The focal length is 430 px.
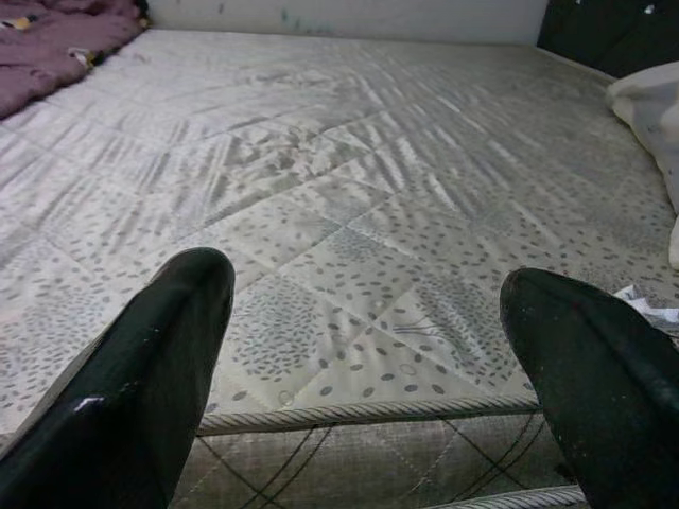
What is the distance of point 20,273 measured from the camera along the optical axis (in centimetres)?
34.8

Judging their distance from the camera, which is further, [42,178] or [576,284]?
[42,178]

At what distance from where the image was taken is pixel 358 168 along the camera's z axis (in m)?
0.547

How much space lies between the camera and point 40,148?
539 mm

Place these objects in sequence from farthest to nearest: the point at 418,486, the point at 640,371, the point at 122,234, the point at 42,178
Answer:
the point at 42,178 → the point at 122,234 → the point at 418,486 → the point at 640,371

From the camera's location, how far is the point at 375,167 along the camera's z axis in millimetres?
554

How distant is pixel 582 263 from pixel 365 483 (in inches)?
11.44

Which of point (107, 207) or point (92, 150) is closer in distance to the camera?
point (107, 207)

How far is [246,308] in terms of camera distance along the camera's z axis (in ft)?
1.082

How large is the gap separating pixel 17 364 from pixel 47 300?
0.202ft

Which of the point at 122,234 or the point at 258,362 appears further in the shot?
the point at 122,234

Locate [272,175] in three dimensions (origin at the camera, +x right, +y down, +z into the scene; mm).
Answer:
(-82, -95, 516)

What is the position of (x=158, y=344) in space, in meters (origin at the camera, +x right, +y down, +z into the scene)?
(-0.027, 0.013, 0.064)

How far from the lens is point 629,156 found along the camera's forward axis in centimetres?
67.0

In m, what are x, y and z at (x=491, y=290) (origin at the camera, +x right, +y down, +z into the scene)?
(0.127, 0.029, 0.364)

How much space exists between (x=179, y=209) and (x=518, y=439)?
1.192 ft

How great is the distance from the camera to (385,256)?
15.54 inches

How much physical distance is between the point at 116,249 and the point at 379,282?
0.232 m

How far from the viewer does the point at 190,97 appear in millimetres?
748

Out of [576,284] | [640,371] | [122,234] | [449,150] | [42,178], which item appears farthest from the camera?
[449,150]

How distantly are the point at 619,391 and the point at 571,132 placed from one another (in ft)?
2.631

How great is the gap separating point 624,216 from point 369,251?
31.6 cm

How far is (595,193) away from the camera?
0.540m
